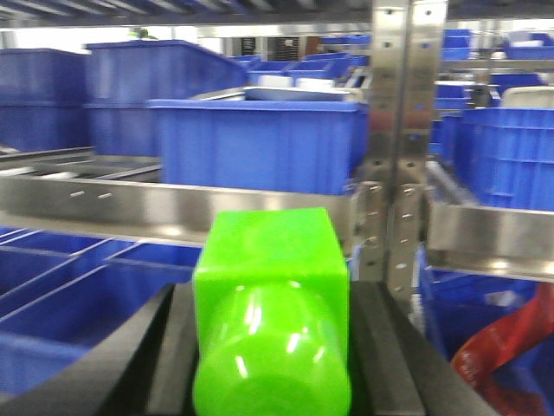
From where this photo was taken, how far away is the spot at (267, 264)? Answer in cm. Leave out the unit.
8.9

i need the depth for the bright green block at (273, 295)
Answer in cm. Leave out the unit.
8.6

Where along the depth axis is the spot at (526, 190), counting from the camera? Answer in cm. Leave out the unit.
69.4

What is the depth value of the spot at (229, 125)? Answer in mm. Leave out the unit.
737

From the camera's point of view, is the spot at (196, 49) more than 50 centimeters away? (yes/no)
yes

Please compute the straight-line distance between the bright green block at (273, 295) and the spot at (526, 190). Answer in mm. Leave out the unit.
737

